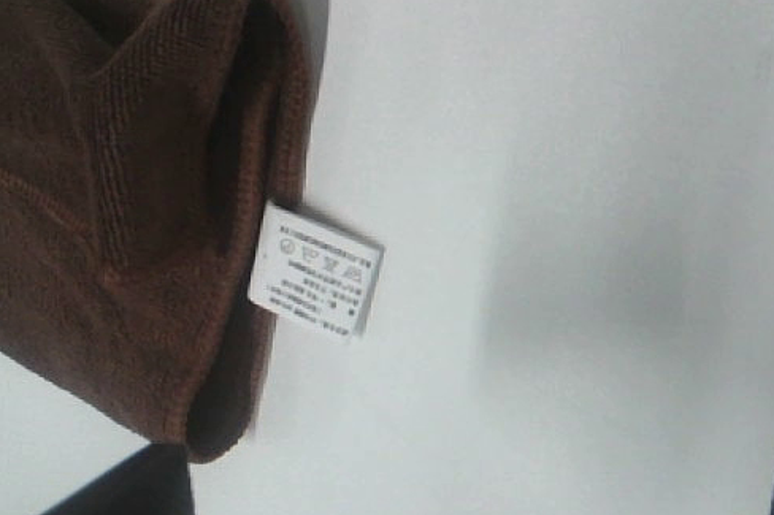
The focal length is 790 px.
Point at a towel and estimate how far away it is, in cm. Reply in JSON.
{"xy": [141, 86], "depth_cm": 16.2}
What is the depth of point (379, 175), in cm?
17.9
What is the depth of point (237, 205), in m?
0.18
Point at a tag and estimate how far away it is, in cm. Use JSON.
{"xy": [314, 273], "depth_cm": 18.7}
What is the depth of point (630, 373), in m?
0.16
